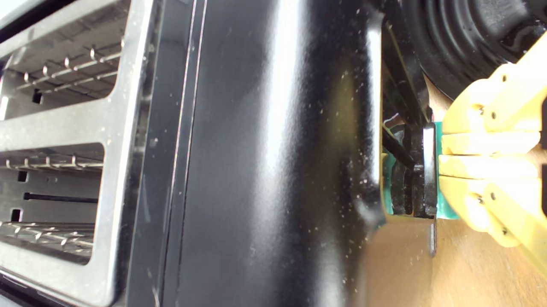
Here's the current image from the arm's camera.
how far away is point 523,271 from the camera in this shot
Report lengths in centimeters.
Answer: 22.5 centimeters
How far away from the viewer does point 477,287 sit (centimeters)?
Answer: 23.8 centimeters
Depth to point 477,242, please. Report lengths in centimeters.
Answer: 24.4 centimeters
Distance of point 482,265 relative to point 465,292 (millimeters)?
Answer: 24 millimeters
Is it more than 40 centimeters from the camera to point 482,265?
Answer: No
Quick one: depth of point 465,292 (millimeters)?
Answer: 241 millimeters
